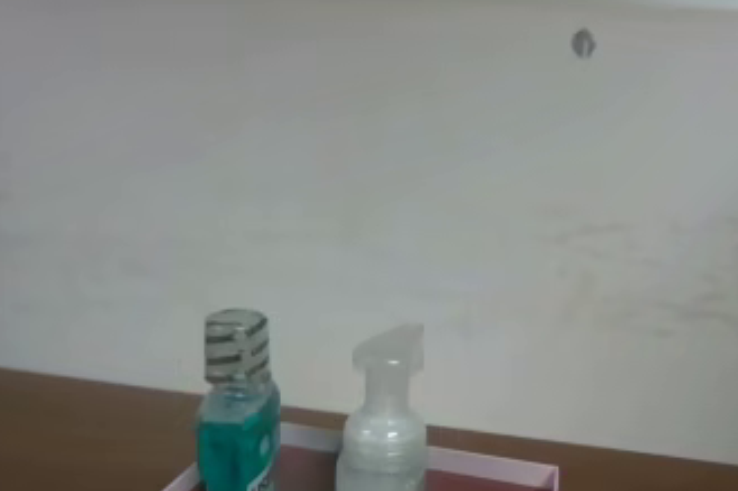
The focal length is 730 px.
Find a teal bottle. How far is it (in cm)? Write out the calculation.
Location: (238, 431)
Edge pixels: (203, 475), (272, 474)
Span in pixels = sqrt((272 - 203)^2 + (475 - 474)^2) = 69 px
Real span: about 3.5 cm
Depth = focal length * real span / span in pixels = 730 * 3.5 / 69 = 37.0 cm
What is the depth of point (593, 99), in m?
0.567
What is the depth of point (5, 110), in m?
0.643
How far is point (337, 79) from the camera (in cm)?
59.1
